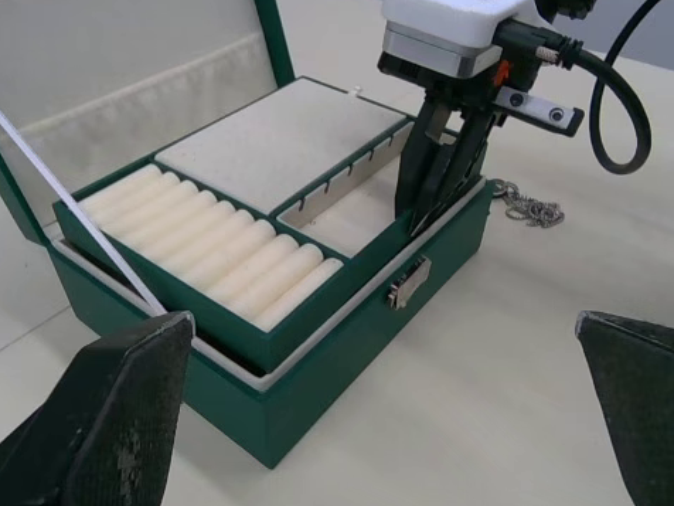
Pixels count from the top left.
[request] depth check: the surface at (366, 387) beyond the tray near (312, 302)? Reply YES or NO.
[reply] YES
